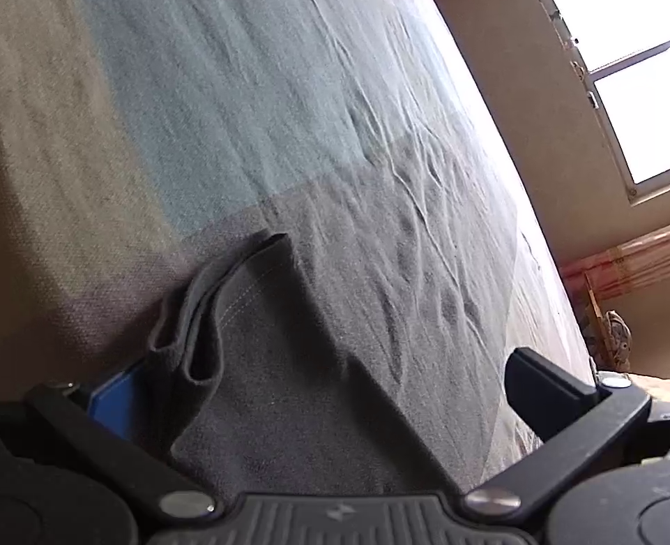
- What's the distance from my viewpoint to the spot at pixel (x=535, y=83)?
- 237.5 centimetres.
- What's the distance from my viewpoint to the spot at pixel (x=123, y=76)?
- 17.7 centimetres.
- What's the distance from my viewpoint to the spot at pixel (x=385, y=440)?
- 23.4 centimetres.
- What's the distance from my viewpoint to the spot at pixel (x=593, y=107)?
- 233.4 centimetres.
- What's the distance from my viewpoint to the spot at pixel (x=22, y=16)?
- 13.8 centimetres.
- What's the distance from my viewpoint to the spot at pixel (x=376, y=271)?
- 30.7 centimetres.
